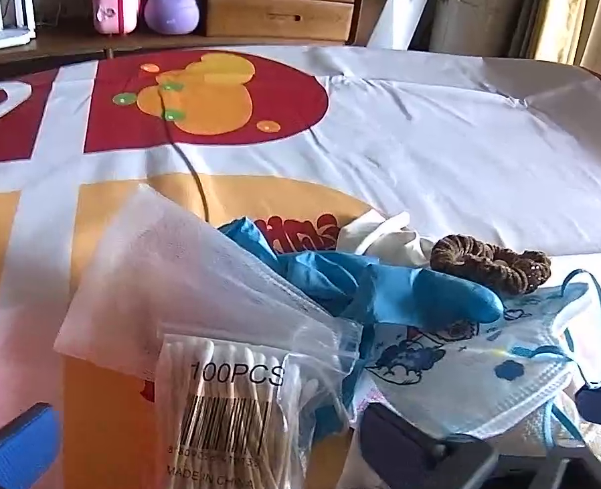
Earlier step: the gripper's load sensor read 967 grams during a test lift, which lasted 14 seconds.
Question: Between the scrunchie at (488, 265) and the tabletop at (448, 138), what's the distance? Report lengths in centimeters. A rough figure will do. Number only.
Answer: 26

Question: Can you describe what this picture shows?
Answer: A cluster of small items, including a clear packet of swabs, something blue and rubbery, a patterned face mask and a brown hair tie, lies on a colourful covered table, with furniture behind it.

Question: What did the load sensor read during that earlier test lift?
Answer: 967 grams

Question: Compare the depth of the tabletop at (448, 138) and the swab bag at (234, 446). Which is farther?
Answer: tabletop

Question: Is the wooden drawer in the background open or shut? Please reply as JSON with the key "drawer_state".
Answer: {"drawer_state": "shut"}

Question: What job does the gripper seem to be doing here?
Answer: It seems to be picking up or sorting small household items from a pile on a covered table.

